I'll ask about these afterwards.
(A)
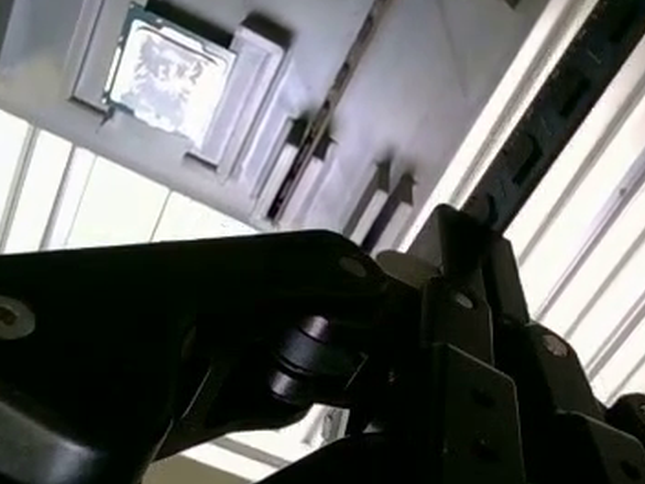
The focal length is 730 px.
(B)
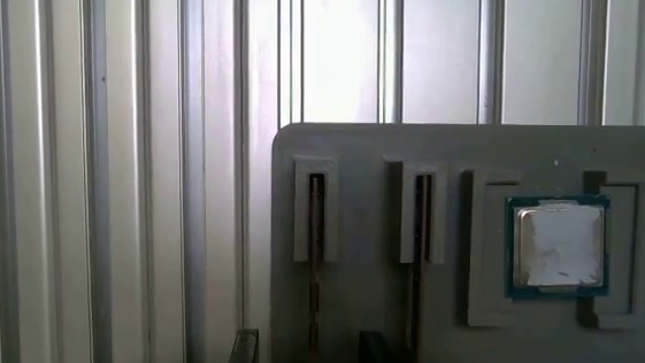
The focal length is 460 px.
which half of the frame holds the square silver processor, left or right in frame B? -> right
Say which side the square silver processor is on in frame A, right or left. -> left
